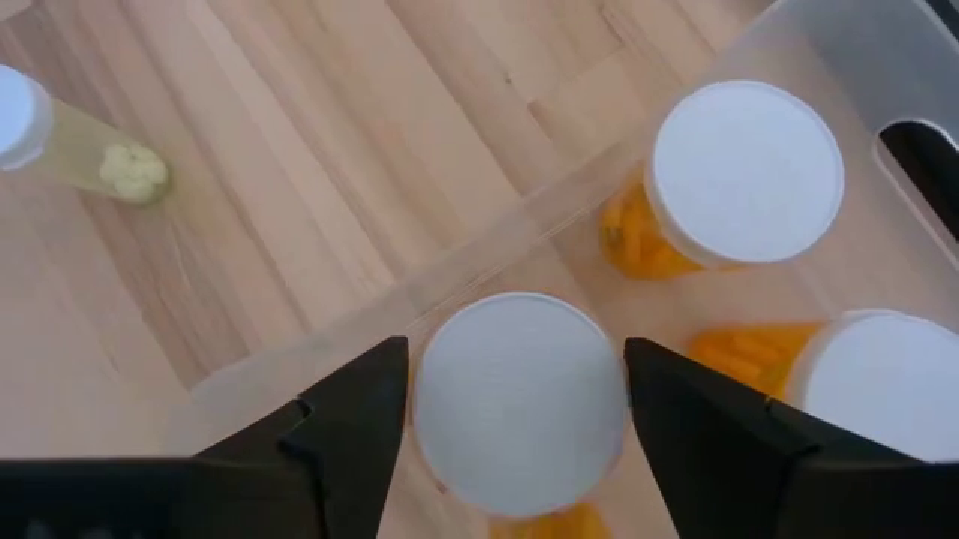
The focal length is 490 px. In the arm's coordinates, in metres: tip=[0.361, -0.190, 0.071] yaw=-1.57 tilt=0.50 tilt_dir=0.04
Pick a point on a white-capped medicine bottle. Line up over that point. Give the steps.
White-capped medicine bottle: at (519, 393)
Going straight down, the gripper lands at: (524, 356)
Gap right in the image ≈ -0.002 m
Gap up in the image ≈ -0.007 m
Image right, in the arm's axes = (cos(yaw), sin(yaw)) = (cos(-1.57), sin(-1.57)) = (0.001, -1.000)
Image up, in the arm's axes = (-sin(yaw), cos(yaw)) = (1.000, 0.001)
Move = gap right × image right + gap up × image up = -0.002 × (0.001, -1.000) + (-0.007) × (1.000, 0.001) = (-0.007, 0.002) m
New position = tip + move = (0.361, -0.190) + (-0.007, 0.002) = (0.354, -0.188) m
Distance to move = √((-0.007)² + 0.002²) = 0.007 m
Lined up before the move (within 0.02 m)? 0.007 < 0.02, so yes
